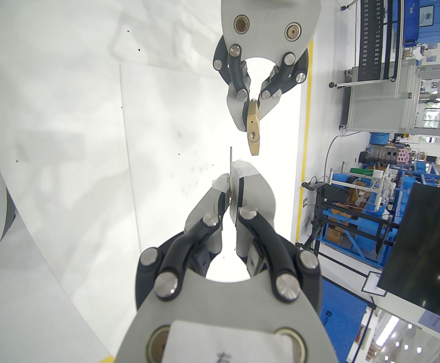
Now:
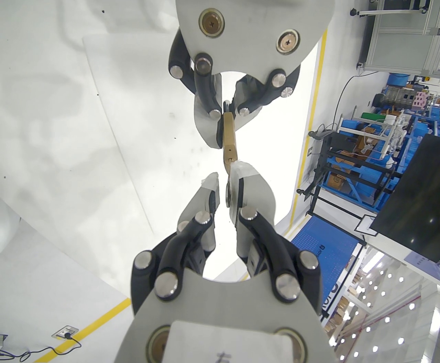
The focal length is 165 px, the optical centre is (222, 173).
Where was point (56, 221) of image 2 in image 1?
[49, 218]
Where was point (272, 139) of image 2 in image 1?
[267, 172]
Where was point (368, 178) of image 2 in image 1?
[367, 231]
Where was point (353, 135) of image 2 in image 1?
[345, 187]
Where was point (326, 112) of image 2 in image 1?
[316, 166]
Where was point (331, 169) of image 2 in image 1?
[329, 222]
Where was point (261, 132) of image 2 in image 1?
[256, 163]
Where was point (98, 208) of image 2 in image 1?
[94, 211]
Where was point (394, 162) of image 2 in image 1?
[389, 214]
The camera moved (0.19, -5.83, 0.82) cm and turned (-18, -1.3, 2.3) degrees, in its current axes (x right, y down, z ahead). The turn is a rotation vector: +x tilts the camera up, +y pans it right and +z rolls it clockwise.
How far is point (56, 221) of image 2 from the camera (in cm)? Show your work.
In image 1: (49, 218)
Lens distortion: too large to triangulate
Depth ~ 19.1 cm
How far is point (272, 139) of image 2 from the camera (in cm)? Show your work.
In image 1: (267, 172)
Lens distortion: small
Corrected for the turn = (267, 172) rotated by (18, 1.3, -2.3) degrees = (273, 116)
Disparity in y = 116 - 139 = -23 px
Pixels from centre = 116 - 173 = -57 px
Depth = (focal length * move down - pixels from centre * move ahead) / disparity = (165 * (-5.83) - (-57) * 0.82) / (-23) = (-961.95 - (-46.74)) / (-23) = -915.21 / (-23) = 39.8 cm
